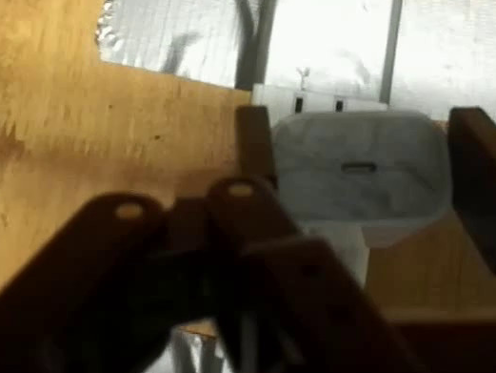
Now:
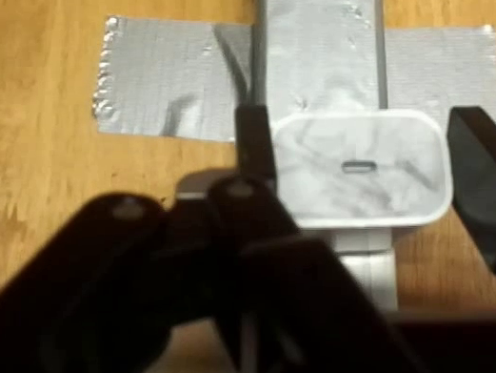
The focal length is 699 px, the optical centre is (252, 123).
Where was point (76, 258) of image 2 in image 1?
on the gripper
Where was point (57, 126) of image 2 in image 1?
[60, 48]
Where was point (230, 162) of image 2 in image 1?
[228, 108]
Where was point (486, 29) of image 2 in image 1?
out of view
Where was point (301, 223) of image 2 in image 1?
moved
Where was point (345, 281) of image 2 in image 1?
on the gripper
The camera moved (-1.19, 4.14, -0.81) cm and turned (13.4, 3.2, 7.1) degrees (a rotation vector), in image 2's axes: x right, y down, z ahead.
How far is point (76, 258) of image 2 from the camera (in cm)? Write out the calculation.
Same point in image 1: it moves with the camera, so can't triangulate
Depth by eye ≈ 10.4 cm
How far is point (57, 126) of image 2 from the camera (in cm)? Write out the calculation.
Same point in image 1: (60, 48)
Lens distortion: small
Corrected for the turn = (60, 48) rotated by (-13.4, -3.2, -7.1) degrees = (18, 239)
Disparity in y = 239 - 126 = 113 px
Pixels from centre = 239 - 123 = 116 px
Depth = (focal length × move down - pixels from centre × move ahead) / disparity = (699 × 4.14 - 116 × (-0.81)) / 113 = (2893.86 - (-93.96)) / 113 = 2987.82 / 113 = 26.4 cm
